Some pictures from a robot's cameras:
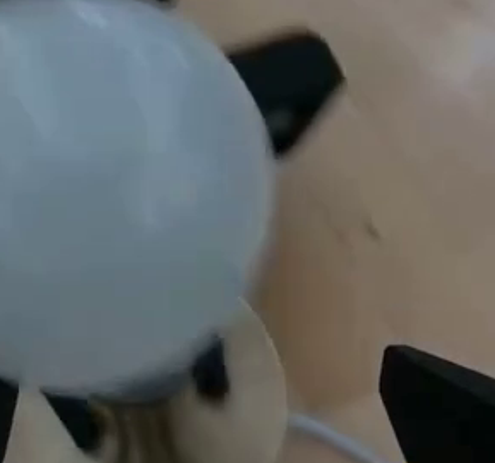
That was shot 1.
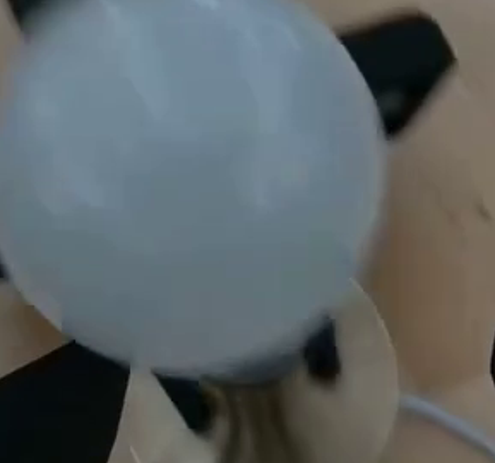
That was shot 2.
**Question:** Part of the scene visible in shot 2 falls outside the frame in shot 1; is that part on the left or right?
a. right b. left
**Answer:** b

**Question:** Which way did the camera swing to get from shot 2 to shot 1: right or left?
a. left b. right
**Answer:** b

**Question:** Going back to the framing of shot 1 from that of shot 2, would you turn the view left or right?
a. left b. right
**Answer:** b

